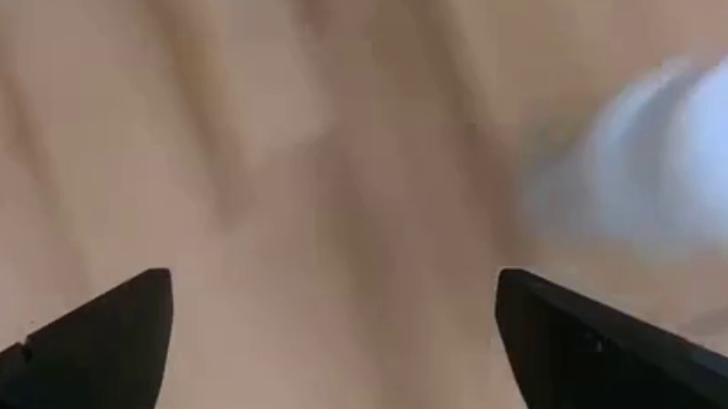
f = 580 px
The surface at (570,281) or the surface at (511,179), farther from camera? Reply in plain English.
Answer: I'd go with the surface at (511,179).
What is the Euclidean distance between the surface at (190,90) and the surface at (173,81)? Reply in plain English.
Answer: Around 0.9 cm, point to point.
Distance between the surface at (659,84) and the surface at (172,377) please
Reply in plain English.
Answer: Around 22.3 cm.
How far is the surface at (445,277) away from the surface at (511,179)? Reply in plain English.
Answer: Roughly 5.4 cm.
ok so the surface at (659,84) and the surface at (172,377), which one is further away from the camera in this shot
Reply in plain English.
Answer: I think the surface at (172,377).
From where this photo was taken, how far away is the surface at (173,81)? Reply in plain English.
Answer: 26.1 cm or so.
